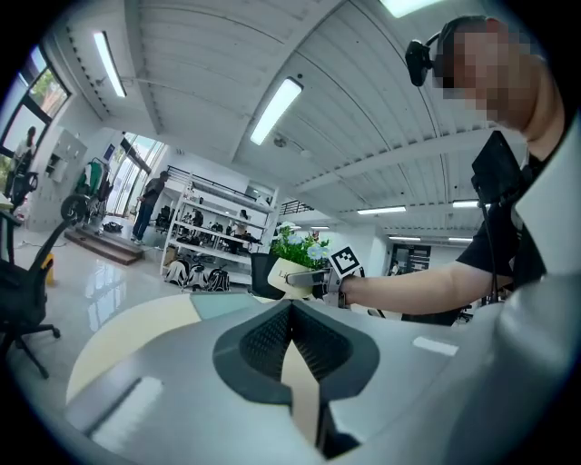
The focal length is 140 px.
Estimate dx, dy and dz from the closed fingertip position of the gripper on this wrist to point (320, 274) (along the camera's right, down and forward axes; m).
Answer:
(0.067, 0.050, 0.209)

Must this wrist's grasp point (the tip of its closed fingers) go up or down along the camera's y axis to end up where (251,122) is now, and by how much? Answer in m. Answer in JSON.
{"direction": "up", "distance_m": 1.827}

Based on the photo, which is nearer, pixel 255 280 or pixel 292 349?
pixel 292 349

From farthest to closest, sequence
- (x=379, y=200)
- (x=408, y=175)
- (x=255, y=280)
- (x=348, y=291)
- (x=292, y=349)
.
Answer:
(x=379, y=200) → (x=408, y=175) → (x=255, y=280) → (x=292, y=349) → (x=348, y=291)

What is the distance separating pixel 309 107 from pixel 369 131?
89.7 cm

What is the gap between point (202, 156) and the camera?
2651 mm

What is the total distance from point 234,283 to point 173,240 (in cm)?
154.5

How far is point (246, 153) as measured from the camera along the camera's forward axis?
2818 mm

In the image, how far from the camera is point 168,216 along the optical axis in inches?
178.33

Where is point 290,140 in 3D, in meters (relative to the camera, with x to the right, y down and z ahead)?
(0.015, -1.505, 2.005)

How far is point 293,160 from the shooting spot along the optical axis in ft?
8.929

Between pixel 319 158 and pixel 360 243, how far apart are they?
139.65 inches

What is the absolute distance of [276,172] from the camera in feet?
11.013

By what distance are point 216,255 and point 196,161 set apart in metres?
7.453

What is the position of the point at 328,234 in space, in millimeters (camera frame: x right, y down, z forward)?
(1575, 118, 5548)

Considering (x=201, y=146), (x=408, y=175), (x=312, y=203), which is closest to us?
(x=408, y=175)

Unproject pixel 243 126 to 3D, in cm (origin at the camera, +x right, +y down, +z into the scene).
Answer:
(-70.9, -161.5, 174.0)

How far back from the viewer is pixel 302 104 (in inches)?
55.63

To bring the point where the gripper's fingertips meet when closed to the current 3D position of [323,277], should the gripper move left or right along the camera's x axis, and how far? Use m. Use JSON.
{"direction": "right", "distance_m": 0.073}

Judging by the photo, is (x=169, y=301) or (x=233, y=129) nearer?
(x=169, y=301)

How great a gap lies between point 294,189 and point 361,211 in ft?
6.317

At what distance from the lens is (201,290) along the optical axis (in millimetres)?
2047

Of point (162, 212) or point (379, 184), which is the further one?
point (162, 212)

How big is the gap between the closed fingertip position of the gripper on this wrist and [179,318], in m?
0.533

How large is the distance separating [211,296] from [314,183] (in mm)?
3184

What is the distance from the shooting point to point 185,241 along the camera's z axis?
7.517ft

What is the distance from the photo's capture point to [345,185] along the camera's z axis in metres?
3.102
